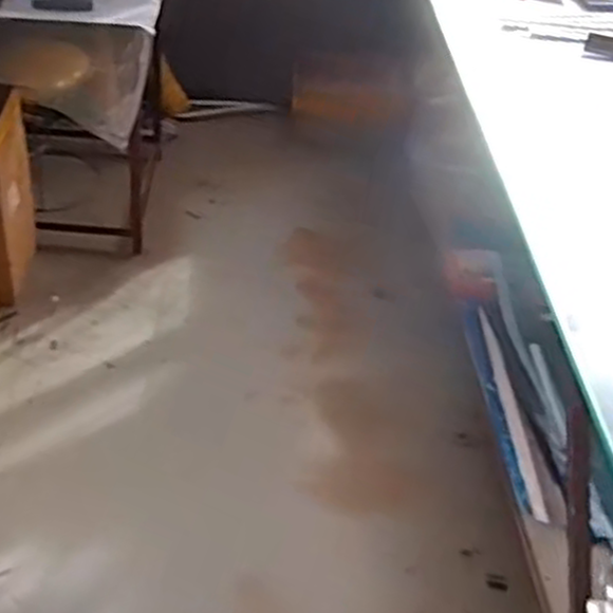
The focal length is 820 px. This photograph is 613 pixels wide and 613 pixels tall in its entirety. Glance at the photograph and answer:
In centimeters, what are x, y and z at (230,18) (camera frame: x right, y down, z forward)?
(-24.2, -90.8, 250.7)

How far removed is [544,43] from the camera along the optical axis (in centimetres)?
179.9

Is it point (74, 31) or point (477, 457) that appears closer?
point (477, 457)

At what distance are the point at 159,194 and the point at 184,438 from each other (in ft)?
2.751

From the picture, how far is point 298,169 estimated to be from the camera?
8.098 ft

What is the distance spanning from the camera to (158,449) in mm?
1738

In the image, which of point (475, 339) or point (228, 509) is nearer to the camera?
point (228, 509)

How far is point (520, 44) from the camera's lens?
6.004 feet

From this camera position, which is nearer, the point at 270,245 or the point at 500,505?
the point at 500,505

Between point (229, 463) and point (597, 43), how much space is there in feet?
3.789

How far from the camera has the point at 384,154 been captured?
2.405 meters

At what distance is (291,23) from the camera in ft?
8.292

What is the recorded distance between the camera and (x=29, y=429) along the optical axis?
172.5cm

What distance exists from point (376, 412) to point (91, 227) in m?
0.977

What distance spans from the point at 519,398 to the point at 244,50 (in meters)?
1.423

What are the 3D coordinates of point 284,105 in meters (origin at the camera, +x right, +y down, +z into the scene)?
(-0.079, -0.670, 2.677)

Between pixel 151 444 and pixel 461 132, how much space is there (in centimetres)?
103.3

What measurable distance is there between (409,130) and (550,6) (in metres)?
0.617

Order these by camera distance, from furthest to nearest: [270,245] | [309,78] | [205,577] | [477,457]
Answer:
[309,78], [270,245], [477,457], [205,577]

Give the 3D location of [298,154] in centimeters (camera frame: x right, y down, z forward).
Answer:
(-3.3, -47.5, 252.7)

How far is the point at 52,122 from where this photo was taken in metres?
2.348

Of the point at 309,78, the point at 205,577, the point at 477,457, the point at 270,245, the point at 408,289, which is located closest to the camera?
the point at 205,577

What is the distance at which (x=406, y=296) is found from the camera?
2022 mm
